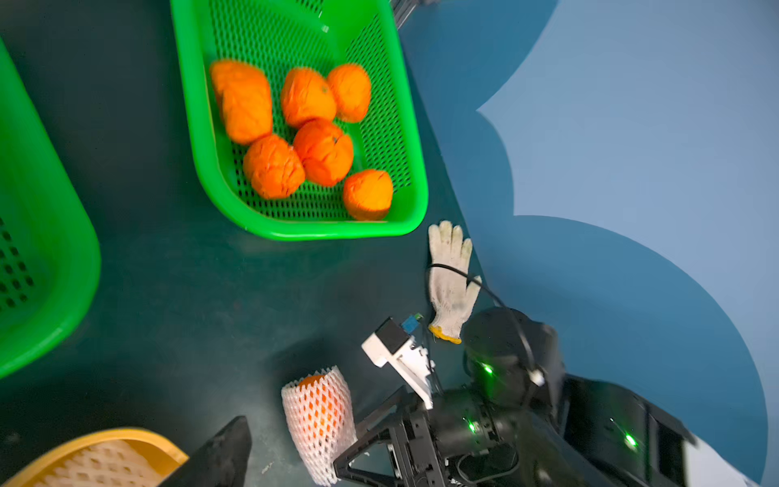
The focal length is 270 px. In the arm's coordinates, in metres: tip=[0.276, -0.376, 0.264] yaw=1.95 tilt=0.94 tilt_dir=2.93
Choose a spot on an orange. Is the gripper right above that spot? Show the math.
Orange: at (311, 382)
Spot straight below the gripper: (240, 367)
Offset right in the picture ≈ 0.059 m
Offset up in the picture ≈ -0.013 m
Picture right, in the arm's axes = (cos(yaw), sin(yaw)) = (cos(1.95), sin(1.95)) = (-0.370, 0.929)
Picture up, in the arm's axes = (-sin(yaw), cos(yaw)) = (-0.929, -0.370)
Move = offset right · picture right + offset up · picture up = 0.059 · (-0.370, 0.929) + (-0.013) · (-0.929, -0.370) = (-0.010, 0.060) m
Goal = tip + move = (0.276, -0.376) + (-0.010, 0.060) = (0.266, -0.316) m
Length of the move = √((-0.010)² + 0.060²) = 0.061 m
Lined up (within 0.02 m)? 0.061 ≥ 0.02, so no
